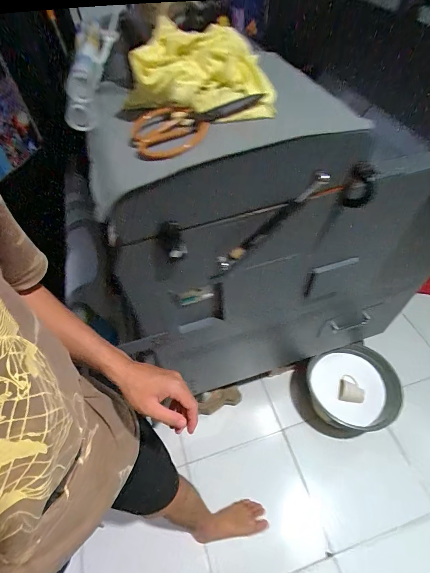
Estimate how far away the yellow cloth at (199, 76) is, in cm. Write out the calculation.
Opposite edges: (130, 70), (274, 87)
Real span: about 21.4 cm
Apparent span = sqrt((274 - 130)^2 + (87 - 70)^2) = 145 px
Focal length: about 310 px
Distance = focal length * real span / apparent span = 310 * 21.4 / 145 = 45.8 cm
